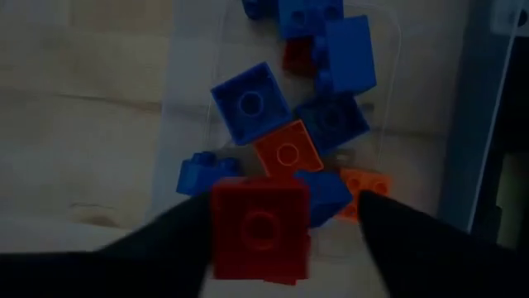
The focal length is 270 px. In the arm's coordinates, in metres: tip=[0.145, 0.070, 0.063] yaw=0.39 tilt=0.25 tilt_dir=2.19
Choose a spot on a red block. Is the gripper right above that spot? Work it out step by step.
Red block: pixel (260, 228)
Where the gripper would land: (292, 196)
Offset right in the picture ≈ -0.011 m
Offset up in the picture ≈ -0.002 m
Picture right, in the arm's axes = (cos(yaw), sin(yaw)) = (cos(0.39), sin(0.39)) = (0.925, 0.380)
Picture up, in the arm's axes = (-sin(yaw), cos(yaw)) = (-0.380, 0.925)
Move = offset right × picture right + offset up × picture up = -0.011 × (0.925, 0.380) + (-0.002) × (-0.380, 0.925) = (-0.009, -0.006) m
Goal = tip + move = (0.145, 0.070) + (-0.009, -0.006) = (0.136, 0.064) m
Length of the move = √((-0.009)² + (-0.006)²) = 0.011 m
Lined up (within 0.02 m)? 0.011 < 0.02, so yes
